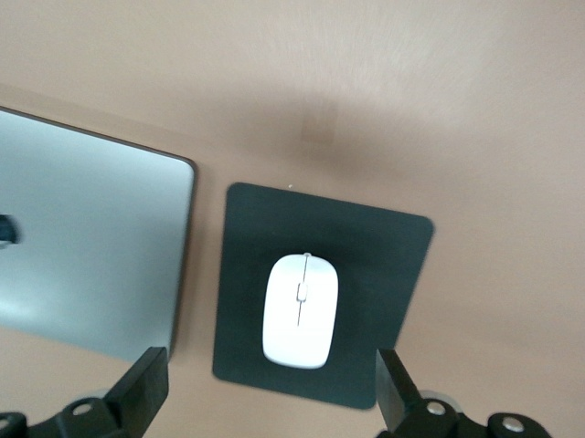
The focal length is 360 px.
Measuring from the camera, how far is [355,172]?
265 millimetres

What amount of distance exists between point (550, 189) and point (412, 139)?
0.351 ft

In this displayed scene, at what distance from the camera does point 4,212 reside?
0.30m

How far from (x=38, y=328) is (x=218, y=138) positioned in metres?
0.27

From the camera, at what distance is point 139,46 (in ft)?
0.81

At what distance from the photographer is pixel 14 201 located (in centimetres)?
29.5

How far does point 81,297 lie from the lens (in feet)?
1.06

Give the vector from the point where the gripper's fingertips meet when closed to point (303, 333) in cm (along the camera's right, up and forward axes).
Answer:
(1.7, -3.3, 14.1)

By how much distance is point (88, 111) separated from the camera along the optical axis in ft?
0.89

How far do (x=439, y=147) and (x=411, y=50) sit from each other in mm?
68

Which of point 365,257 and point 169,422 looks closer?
point 365,257

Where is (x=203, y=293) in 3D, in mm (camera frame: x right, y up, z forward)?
(-83, -64, 320)

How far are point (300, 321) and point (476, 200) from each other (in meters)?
0.17

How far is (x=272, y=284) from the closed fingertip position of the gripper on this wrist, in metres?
0.13

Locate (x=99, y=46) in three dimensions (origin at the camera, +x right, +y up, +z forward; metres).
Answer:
(-0.140, 0.127, 0.251)

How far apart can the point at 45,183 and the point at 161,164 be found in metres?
0.10

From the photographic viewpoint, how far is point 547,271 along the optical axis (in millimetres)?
277

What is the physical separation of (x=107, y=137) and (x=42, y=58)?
0.226ft

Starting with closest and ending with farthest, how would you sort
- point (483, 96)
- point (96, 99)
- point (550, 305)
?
1. point (483, 96)
2. point (96, 99)
3. point (550, 305)

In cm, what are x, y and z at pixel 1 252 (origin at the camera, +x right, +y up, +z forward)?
(-26.4, -2.6, 31.6)

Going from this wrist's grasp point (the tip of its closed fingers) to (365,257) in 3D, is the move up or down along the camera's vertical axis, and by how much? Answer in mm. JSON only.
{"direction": "up", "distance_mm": 34}

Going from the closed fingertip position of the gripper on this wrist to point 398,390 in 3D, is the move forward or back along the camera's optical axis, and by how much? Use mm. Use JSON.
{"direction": "back", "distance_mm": 48}

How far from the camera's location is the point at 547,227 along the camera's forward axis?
264 mm

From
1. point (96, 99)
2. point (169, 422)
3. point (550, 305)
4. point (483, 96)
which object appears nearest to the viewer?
point (483, 96)

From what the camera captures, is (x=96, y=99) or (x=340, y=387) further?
(x=340, y=387)

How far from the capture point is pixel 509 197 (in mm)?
259

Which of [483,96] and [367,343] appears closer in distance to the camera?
[483,96]
